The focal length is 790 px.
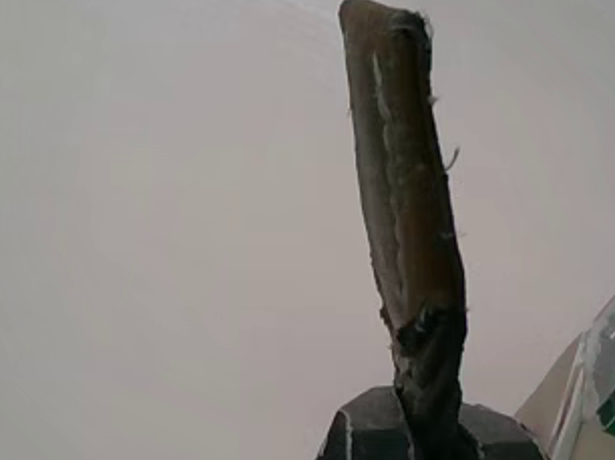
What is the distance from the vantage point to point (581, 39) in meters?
0.772

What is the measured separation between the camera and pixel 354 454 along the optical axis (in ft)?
0.235

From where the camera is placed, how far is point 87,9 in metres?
0.935

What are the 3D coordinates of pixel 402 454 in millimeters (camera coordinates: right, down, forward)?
(9, 21, 71)

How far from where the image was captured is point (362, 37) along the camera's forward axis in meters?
0.083

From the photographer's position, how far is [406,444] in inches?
2.85

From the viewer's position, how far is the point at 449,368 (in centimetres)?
7.4

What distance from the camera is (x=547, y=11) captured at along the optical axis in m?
0.773

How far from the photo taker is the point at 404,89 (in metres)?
0.079

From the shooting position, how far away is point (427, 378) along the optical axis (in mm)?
75
